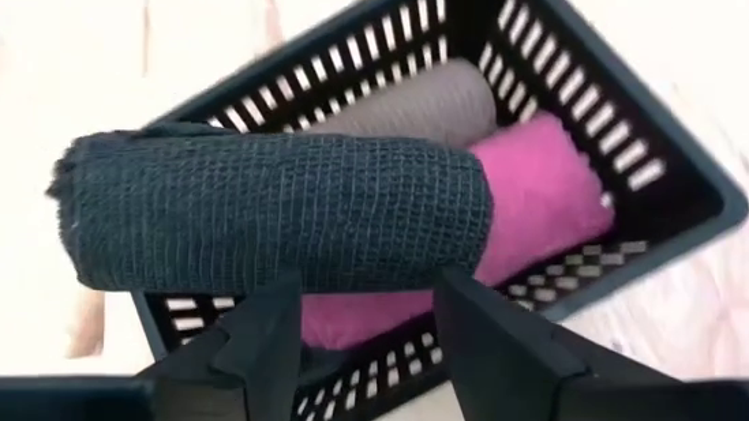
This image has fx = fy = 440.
<question>Should the pink roll at (534, 202) be moved right in order to line up with the stationary gripper? True or false?</question>
<answer>false</answer>
<question>Where is the black roll at (274, 211) vertically in the frame compared to the brown roll at (411, 106), up or down?</question>
<answer>down</answer>
<question>To back off from the brown roll at (411, 106), should the gripper slide right or left?</question>
<answer>left</answer>
<question>With the pink roll at (534, 202) as the goal, is the required motion of the small black basket at (650, 141) to the left or to the right in the image?</question>
<answer>left</answer>
